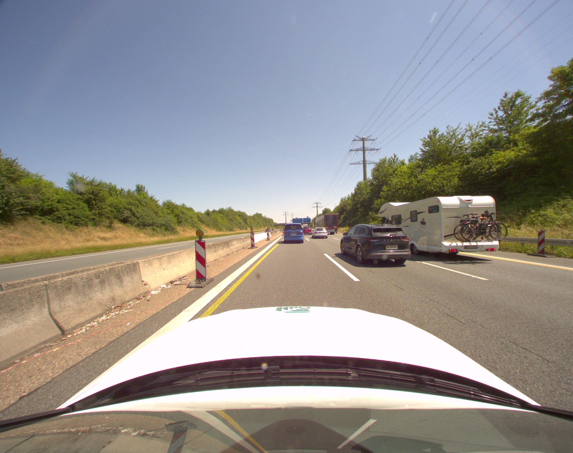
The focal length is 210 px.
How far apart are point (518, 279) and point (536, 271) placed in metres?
1.74

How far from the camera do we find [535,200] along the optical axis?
52.9 feet

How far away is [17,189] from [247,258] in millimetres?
28921

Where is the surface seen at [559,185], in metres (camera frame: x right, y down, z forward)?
(20.68, -3.06, 16.50)

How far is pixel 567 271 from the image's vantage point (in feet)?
21.7

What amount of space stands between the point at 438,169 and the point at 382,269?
22.8 m

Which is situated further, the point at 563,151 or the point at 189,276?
the point at 563,151

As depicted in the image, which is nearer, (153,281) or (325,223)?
(153,281)

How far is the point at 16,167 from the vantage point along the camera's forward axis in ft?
75.8

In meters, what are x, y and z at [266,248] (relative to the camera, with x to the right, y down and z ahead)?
(-1.80, 1.67, 15.84)

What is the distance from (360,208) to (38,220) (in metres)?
60.1

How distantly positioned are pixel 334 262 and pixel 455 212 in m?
5.18

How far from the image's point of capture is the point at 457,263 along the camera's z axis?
8.34 meters

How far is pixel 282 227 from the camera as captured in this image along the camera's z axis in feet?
123

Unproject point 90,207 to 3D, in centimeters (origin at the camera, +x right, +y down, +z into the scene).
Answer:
(-2884, -249, 3096)

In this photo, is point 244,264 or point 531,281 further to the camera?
point 244,264

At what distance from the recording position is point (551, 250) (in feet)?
33.7

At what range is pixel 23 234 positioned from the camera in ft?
70.5

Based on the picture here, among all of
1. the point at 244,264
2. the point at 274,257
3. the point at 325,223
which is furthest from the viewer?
the point at 325,223

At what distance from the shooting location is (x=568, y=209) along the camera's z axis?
13.0m

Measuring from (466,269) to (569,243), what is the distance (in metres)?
7.23

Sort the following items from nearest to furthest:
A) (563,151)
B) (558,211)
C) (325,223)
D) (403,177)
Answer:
(558,211), (563,151), (403,177), (325,223)

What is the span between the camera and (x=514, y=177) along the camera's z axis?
19.0 metres
